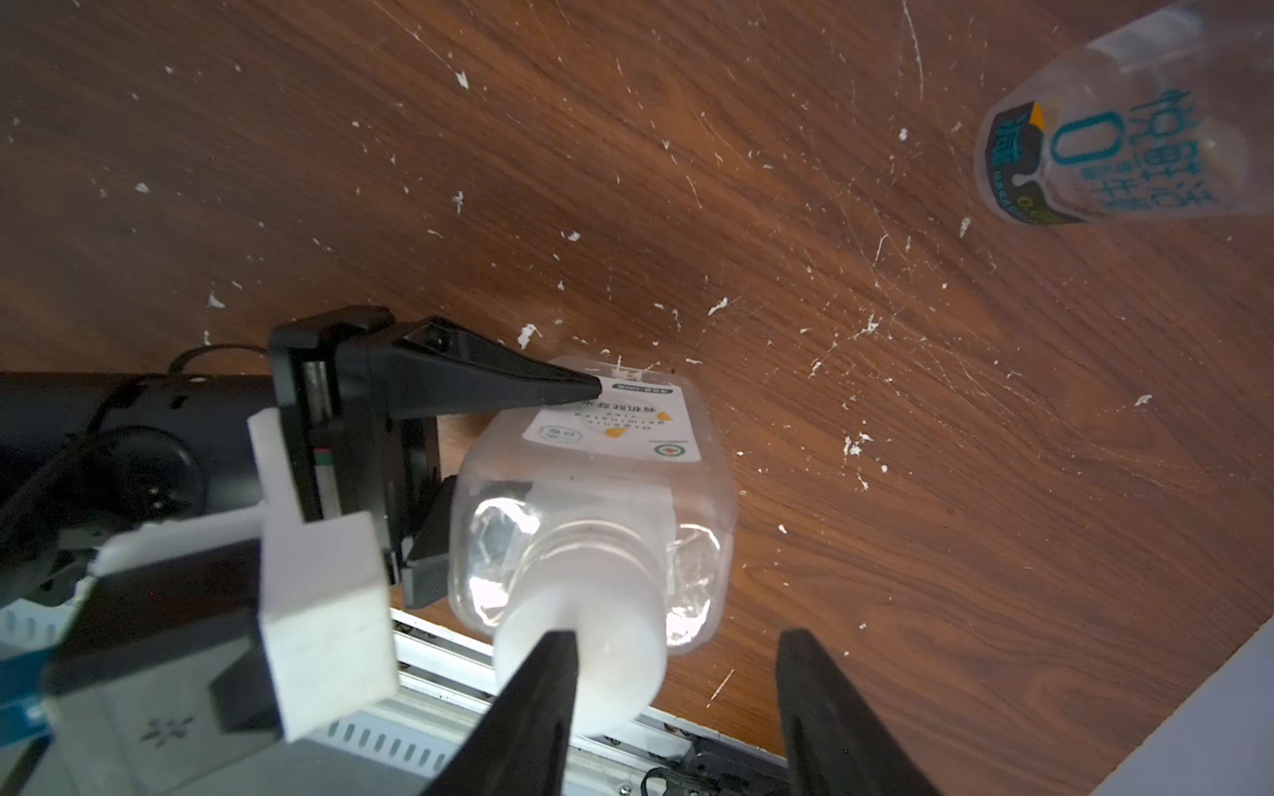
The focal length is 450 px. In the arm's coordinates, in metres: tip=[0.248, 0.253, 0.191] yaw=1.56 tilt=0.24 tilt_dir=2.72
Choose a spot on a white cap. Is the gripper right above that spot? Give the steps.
White cap: pixel (586, 590)
Spot straight below the gripper: (658, 629)
Gap right in the image ≈ -0.017 m
Gap up in the image ≈ 0.008 m
Image right, in the arm's axes = (cos(yaw), sin(yaw)) = (cos(1.56), sin(1.56)) = (0.011, 1.000)
Image up, in the arm's axes = (-sin(yaw), cos(yaw)) = (-1.000, 0.011)
Move = gap right × image right + gap up × image up = -0.017 × (0.011, 1.000) + 0.008 × (-1.000, 0.011) = (-0.008, -0.017) m
New position = tip + move = (0.248, 0.253) + (-0.008, -0.017) = (0.240, 0.236) m
Distance to move = √((-0.008)² + (-0.017)²) = 0.019 m
Lined up (within 0.02 m)? 0.019 < 0.02, so yes
